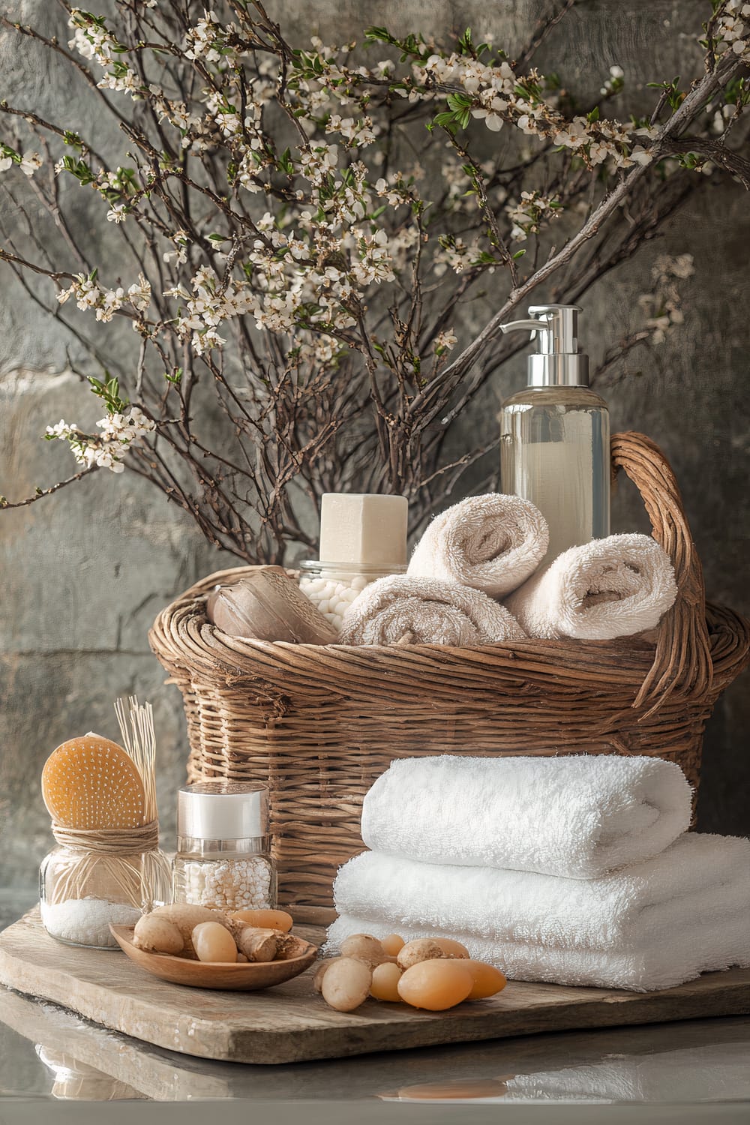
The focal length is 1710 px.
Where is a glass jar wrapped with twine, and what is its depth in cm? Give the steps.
Position in the image: (103, 834)
Opposite edges: (89, 946), (118, 701)
Apparent size = sqrt((118 - 89)**2 + (946 - 701)**2) = 247 px
Physical size ~ 15.1 cm
Distance = focal length * physical size / apparent size = 1710 * 15.1 / 247 = 104.5 cm
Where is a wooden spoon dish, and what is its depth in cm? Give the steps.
Position in the image: (217, 970)
Opposite edges: (123, 952), (303, 972)
Apparent size = sqrt((303 - 123)**2 + (972 - 952)**2) = 181 px
Physical size ~ 9.6 cm
Distance = focal length * physical size / apparent size = 1710 * 9.6 / 181 = 90.7 cm
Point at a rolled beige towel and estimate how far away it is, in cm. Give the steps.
Position in the image: (426, 616)
Opposite edges: (346, 613), (516, 622)
Apparent size = sqrt((516 - 346)**2 + (622 - 613)**2) = 170 px
Physical size ~ 10.5 cm
Distance = focal length * physical size / apparent size = 1710 * 10.5 / 170 = 105.6 cm
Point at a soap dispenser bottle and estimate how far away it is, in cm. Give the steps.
Position in the image: (558, 433)
Opposite edges: (544, 305), (567, 548)
Apparent size = sqrt((567 - 544)**2 + (548 - 305)**2) = 244 px
Physical size ~ 16.2 cm
Distance = focal length * physical size / apparent size = 1710 * 16.2 / 244 = 113.5 cm
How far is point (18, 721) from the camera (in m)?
1.42
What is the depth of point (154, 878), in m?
1.05
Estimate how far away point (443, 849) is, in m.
0.96
